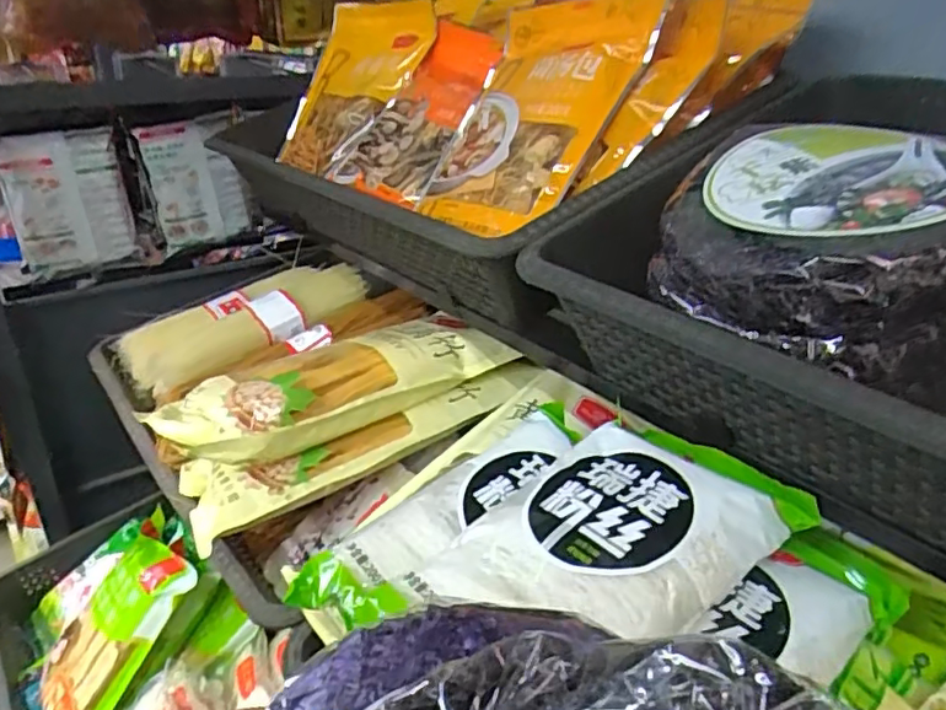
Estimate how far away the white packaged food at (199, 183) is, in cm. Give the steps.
Edge pixels: (179, 121), (211, 242)
Physical size ≈ 18.4 cm
Apparent size = √((211 - 179)² + (242 - 121)²) = 125 px
Focal length ≈ 700 px
Distance from the camera = focal length · physical size / apparent size = 700 · 18.4 / 125 = 103.0 cm
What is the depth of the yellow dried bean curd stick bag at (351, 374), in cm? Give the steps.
Edge pixels: (151, 430), (489, 336)
Physical size ≈ 31.6 cm
Apparent size = √((489 - 151)² + (430 - 336)²) = 351 px
Distance from the camera = focal length · physical size / apparent size = 700 · 31.6 / 351 = 63.0 cm
